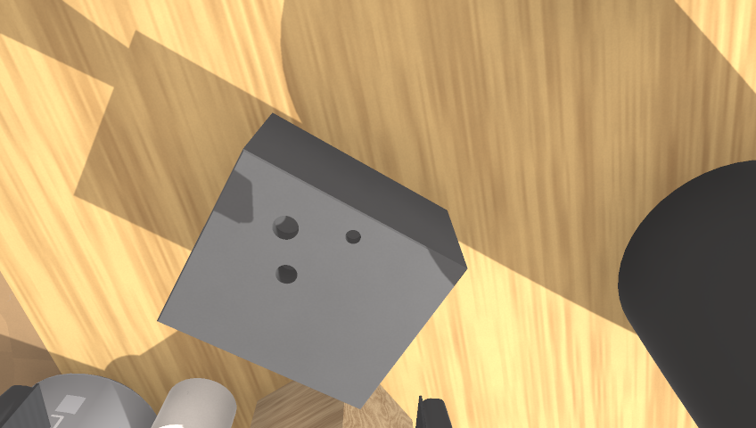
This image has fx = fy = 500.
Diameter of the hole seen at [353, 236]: 5 mm
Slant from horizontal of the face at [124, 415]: 90°
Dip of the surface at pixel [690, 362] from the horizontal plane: 87°
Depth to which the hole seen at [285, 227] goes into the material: 5 mm
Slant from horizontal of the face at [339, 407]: 90°
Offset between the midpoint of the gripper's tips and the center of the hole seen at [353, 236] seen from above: 34 mm
